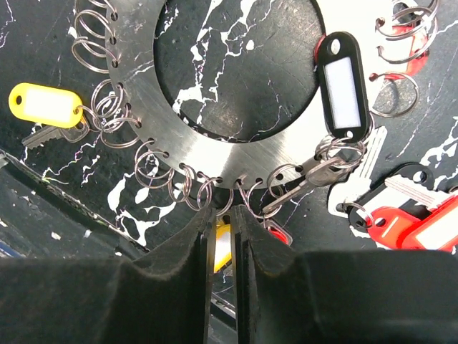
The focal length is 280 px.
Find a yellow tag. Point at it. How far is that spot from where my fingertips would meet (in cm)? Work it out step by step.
Where the fingertips would meet: pixel (214, 206), depth ≈ 14.9 cm
Yellow tag: pixel (33, 103), depth ≈ 16.7 cm
Forward = object depth − fingertip depth = 16.7 − 14.9 = 1.8 cm
Right of the fingertips ≈ -10.9 cm
Down from the fingertips ≈ -5.9 cm
Straight-line distance = √(forward² + right² + down²) = √(1.8² + (-10.9)² + (-5.9)²) = 12.5 cm
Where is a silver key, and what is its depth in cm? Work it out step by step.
Pixel: (347, 191)
Edges: (332, 213), (382, 146)
Span in the image = √((382 − 332)² + (213 − 146)²) = 84 px
True span ≈ 4.6 cm
Distance from the camera = focal length × true span ÷ span in the image = 280 × 4.6 ÷ 84 = 15.3 cm
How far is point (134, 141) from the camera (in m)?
0.170
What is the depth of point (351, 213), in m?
0.157
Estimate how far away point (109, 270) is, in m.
0.035
